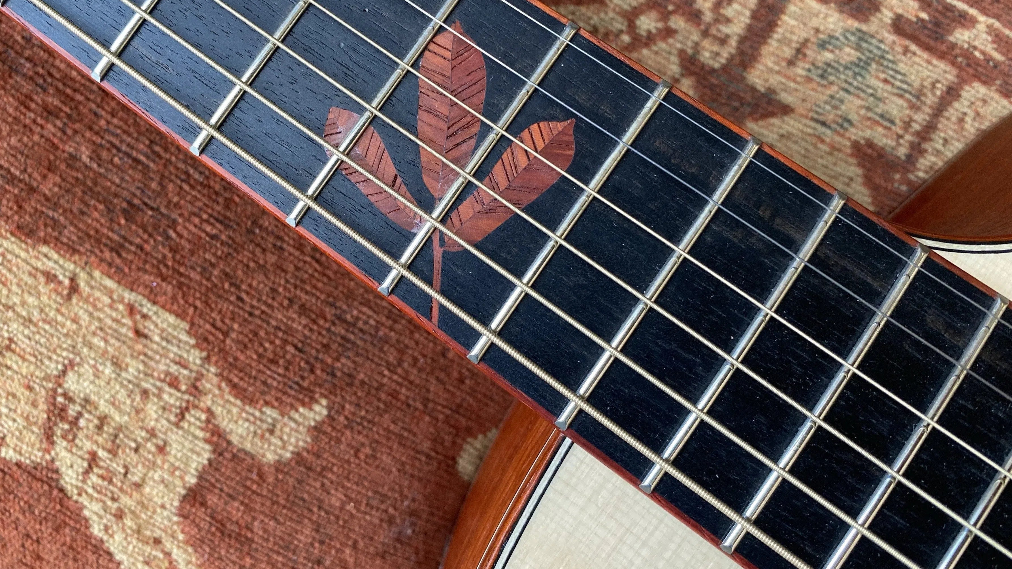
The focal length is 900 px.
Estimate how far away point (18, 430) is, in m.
0.19
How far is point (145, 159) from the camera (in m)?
0.19
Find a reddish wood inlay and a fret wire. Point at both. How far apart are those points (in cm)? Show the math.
Reddish wood inlay: at (449, 110), depth ≈ 14.1 cm
Fret wire: at (830, 398), depth ≈ 14.0 cm
Offset in the image plane ≈ 7.4 cm
Depth offset = 14.1 − 14.0 = 0.1 cm
Straight-line distance = √(offset in the image plane² + depth offset²) = √(7.4² + 0.1²) = 7.4 cm
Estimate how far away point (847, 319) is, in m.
0.14
